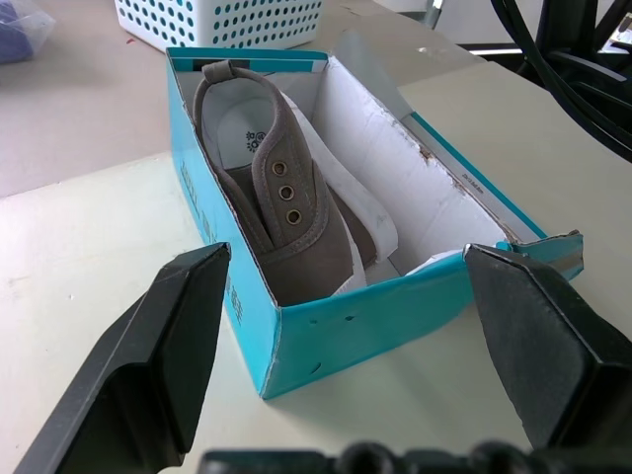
From the camera's point of view, is the point at 23,306 or the point at 530,334 farther away?
Answer:
The point at 23,306
Now determine: the point at 32,270 or the point at 247,409, which is farther from the camera?
Answer:
The point at 32,270
Compare the depth of the point at 494,311 and the grey shoe at 278,202. Which is farther?
Answer:
The grey shoe at 278,202
Tell me the distance between the camera and the point at 254,428.
Answer:
18.4 centimeters
Could you estimate how far the point at 304,217 is from the camera?
Answer:
20.5 centimeters
Roughly how far is the point at 494,311 from the grey shoe at 278,202 in the actual scene?
Answer:
13.4 centimeters
